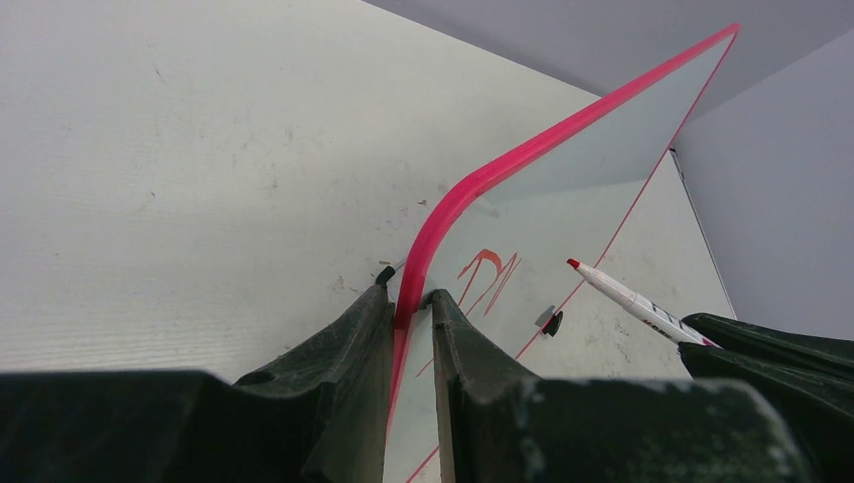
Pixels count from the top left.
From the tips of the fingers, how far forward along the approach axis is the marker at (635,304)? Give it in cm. Approximately 2.6cm.
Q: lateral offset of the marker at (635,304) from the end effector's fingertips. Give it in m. Right by 0.102m.
